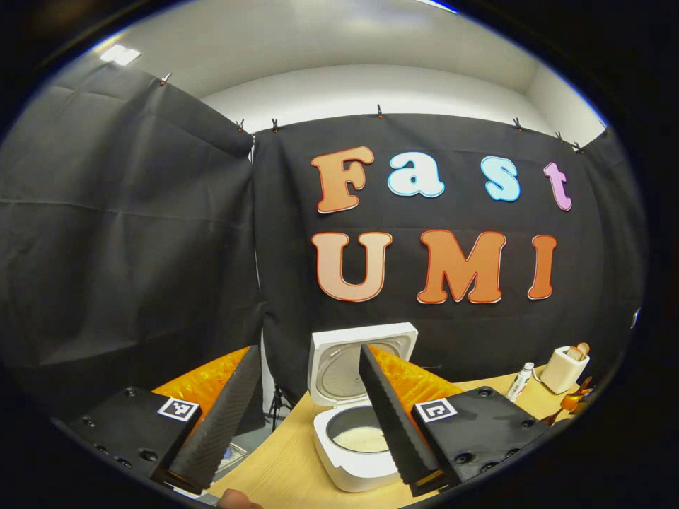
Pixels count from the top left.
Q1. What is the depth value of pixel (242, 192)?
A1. 86.7 centimetres, roughly.

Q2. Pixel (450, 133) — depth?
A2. 73.5 centimetres or so.

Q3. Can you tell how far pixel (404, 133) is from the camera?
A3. Maybe 77.5 centimetres.

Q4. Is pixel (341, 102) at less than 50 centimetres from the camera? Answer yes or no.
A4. No.

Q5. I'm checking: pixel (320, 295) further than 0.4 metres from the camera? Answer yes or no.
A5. Yes.

